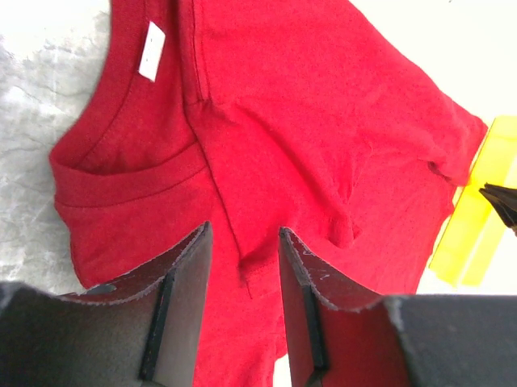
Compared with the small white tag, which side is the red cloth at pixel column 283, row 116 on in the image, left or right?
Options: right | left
right
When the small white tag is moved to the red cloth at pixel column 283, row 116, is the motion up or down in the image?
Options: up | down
down
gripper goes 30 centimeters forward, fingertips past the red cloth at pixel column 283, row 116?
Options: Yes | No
Yes
